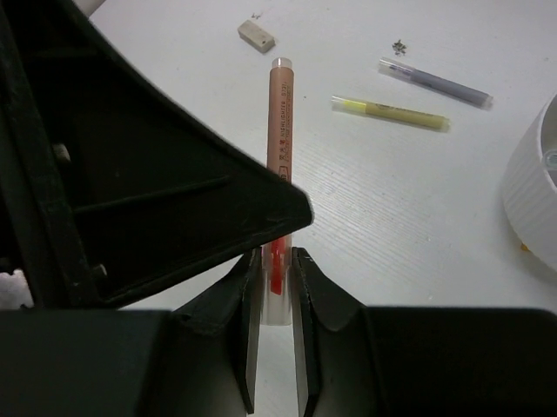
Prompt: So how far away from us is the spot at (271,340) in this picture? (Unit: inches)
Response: 11.7 in

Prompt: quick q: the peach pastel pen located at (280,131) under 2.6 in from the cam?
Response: nope

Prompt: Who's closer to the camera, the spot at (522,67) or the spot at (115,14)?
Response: the spot at (522,67)

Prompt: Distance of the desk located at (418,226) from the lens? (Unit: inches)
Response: 11.9 in

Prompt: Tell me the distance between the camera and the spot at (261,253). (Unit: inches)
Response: 5.4 in

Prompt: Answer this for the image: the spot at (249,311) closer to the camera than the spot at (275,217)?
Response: yep

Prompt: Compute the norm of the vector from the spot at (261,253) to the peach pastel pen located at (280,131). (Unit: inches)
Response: 2.1 in

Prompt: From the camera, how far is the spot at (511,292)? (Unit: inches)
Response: 10.4 in

